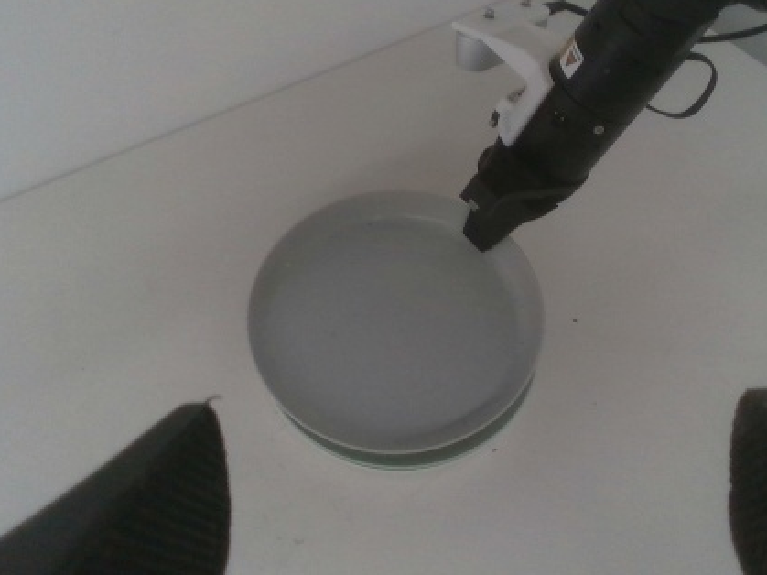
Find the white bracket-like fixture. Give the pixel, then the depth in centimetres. x=504, y=43, 46.6 cm
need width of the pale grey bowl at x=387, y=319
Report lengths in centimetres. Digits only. 19.7
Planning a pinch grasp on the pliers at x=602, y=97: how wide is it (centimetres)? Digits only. no pliers visible
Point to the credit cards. can't see any credit cards
